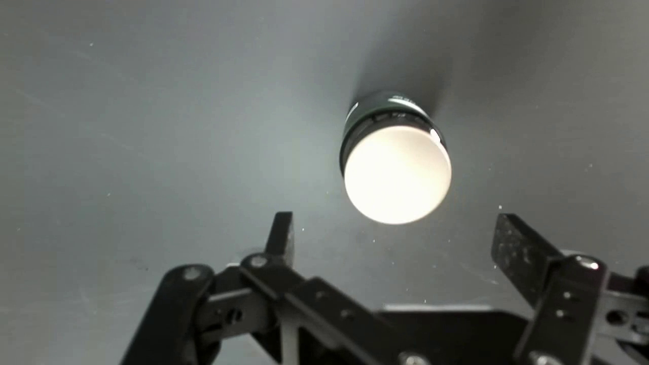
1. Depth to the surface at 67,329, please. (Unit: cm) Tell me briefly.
Seen from the camera, the surface at 67,329 lies at a depth of 41 centimeters.
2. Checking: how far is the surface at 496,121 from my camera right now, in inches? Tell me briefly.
The estimated depth of the surface at 496,121 from the camera is 11 inches.
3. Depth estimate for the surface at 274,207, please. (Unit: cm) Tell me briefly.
The surface at 274,207 is at a depth of 33 centimeters.
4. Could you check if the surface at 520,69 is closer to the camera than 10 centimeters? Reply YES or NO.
NO
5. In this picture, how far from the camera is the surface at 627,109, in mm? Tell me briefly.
The distance between the lens and the surface at 627,109 is 281 millimeters.
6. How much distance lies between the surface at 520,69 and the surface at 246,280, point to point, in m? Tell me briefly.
The distance of the surface at 520,69 from the surface at 246,280 is about 0.26 meters.
